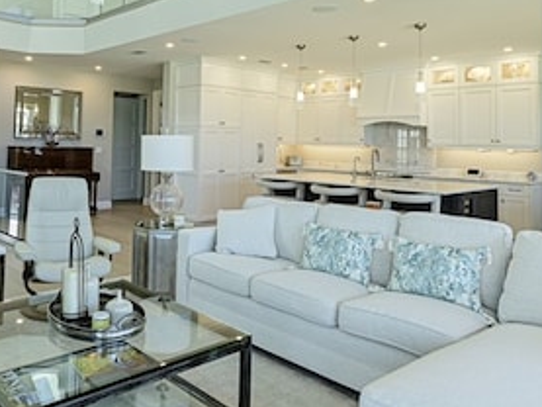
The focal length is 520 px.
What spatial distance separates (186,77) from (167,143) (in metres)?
3.93

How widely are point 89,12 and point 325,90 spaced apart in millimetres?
4463

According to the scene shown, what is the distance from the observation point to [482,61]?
8109 millimetres

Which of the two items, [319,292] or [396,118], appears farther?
[396,118]

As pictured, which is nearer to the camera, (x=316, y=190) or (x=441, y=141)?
(x=316, y=190)

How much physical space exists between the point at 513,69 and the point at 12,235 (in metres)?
7.11

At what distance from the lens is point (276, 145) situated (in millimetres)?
9346

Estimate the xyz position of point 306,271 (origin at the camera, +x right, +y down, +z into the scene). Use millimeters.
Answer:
(199, 422, 3691)

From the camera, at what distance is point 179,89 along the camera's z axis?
8155 mm

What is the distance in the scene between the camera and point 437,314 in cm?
293

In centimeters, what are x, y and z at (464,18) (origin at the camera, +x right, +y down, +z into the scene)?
(199, -197, 572)

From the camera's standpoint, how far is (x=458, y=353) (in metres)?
2.36

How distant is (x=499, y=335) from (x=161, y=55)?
652 centimetres

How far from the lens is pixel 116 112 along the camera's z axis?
10.5 metres

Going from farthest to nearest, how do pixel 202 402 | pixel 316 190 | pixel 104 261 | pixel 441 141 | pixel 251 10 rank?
pixel 441 141, pixel 316 190, pixel 251 10, pixel 104 261, pixel 202 402

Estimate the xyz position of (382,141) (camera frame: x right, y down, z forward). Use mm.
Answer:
(1818, -1109, 9349)

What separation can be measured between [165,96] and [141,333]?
6.56m

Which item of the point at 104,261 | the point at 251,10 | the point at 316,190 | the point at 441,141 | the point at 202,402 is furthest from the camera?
the point at 441,141

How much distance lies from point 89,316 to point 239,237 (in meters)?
1.64

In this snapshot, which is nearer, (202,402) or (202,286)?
(202,402)

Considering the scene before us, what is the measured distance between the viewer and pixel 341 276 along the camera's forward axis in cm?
355

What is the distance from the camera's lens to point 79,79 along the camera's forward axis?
30.8 ft

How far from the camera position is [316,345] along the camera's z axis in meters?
3.23
